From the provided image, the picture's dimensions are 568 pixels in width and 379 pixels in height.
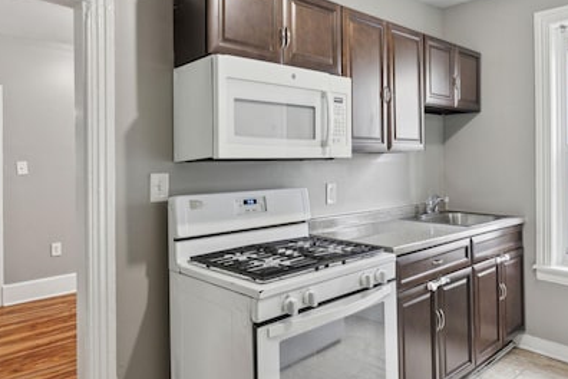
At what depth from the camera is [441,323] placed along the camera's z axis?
2.33 meters

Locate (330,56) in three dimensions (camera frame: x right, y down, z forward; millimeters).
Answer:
(239, -672, 2192)

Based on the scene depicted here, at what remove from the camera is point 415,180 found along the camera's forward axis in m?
3.27

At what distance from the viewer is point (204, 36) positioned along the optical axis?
179 centimetres

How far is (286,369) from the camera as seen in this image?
1565 millimetres

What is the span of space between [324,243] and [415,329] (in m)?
0.62

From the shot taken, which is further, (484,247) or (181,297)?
(484,247)

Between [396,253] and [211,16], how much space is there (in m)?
1.32

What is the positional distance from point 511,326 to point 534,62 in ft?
5.91

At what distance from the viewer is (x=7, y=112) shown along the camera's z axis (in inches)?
169

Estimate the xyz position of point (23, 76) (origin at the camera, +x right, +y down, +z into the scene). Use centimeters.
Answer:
(-249, -109, 436)

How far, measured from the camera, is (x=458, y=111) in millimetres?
3227

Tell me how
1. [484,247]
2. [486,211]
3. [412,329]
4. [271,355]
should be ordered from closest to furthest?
[271,355]
[412,329]
[484,247]
[486,211]

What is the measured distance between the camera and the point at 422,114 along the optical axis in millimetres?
2751

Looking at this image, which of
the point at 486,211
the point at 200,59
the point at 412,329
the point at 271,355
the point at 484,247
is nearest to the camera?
the point at 271,355

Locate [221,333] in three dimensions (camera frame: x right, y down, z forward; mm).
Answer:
(-220, 515, 1621)

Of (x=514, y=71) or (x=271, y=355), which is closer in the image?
(x=271, y=355)

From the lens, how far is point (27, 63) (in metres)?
4.38

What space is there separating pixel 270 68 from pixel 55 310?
3438mm

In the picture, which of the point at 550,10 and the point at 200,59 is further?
the point at 550,10

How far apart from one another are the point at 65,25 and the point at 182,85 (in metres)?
2.66

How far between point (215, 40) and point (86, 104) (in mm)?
568

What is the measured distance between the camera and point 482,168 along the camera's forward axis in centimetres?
323
